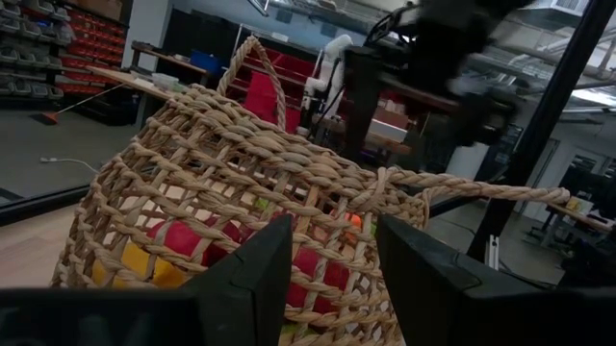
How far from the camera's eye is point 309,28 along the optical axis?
4.393 meters

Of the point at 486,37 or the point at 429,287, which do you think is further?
the point at 486,37

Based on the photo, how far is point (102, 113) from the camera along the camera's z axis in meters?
3.377

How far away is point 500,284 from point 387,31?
31.0cm

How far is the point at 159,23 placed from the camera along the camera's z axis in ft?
13.439

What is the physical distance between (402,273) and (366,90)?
0.268m

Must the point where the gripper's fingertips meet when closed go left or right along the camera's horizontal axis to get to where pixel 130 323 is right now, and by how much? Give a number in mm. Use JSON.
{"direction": "left", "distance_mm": 30}

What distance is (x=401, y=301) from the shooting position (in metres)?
0.085

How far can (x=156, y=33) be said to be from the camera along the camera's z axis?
4.105 metres

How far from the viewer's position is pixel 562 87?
0.567 meters

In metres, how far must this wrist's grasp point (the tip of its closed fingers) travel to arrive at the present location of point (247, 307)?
0.060

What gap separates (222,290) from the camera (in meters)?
0.058

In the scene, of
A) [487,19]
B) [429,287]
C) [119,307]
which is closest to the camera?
[119,307]

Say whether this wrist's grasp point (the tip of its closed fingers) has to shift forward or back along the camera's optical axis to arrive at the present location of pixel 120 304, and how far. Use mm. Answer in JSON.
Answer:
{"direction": "back", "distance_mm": 75}

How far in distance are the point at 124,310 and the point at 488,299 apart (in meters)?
0.056

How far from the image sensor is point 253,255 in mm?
73

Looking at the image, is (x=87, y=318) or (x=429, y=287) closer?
(x=87, y=318)

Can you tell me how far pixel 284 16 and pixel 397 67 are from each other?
180.84 inches

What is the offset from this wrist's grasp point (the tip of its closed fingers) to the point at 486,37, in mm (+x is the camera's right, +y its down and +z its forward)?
(150, -146, 172)

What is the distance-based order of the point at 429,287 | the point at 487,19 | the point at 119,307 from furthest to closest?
the point at 487,19 → the point at 429,287 → the point at 119,307

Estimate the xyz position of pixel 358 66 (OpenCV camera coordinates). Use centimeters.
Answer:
(5.0, -11.4, 32.4)

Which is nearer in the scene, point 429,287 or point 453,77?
point 429,287

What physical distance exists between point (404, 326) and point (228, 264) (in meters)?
0.052

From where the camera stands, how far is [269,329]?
0.231 feet

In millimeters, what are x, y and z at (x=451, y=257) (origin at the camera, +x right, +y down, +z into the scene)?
(33, 19, 73)

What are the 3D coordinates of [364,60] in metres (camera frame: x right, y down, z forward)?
(0.055, -0.120, 0.321)
